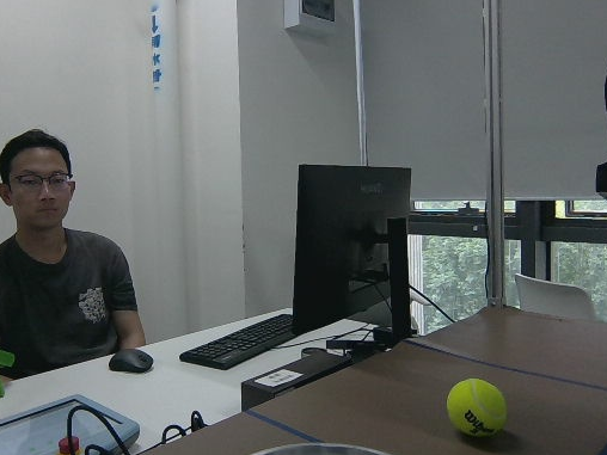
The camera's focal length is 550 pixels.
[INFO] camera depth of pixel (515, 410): 0.8 meters
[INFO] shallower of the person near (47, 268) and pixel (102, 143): the person near (47, 268)
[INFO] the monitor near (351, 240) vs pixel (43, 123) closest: the monitor near (351, 240)
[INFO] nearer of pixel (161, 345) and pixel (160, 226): pixel (161, 345)
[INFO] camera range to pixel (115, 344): 1.6 meters
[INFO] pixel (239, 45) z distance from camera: 2.4 meters
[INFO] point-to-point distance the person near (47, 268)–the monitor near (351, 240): 0.8 meters
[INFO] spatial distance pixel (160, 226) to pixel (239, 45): 0.9 meters
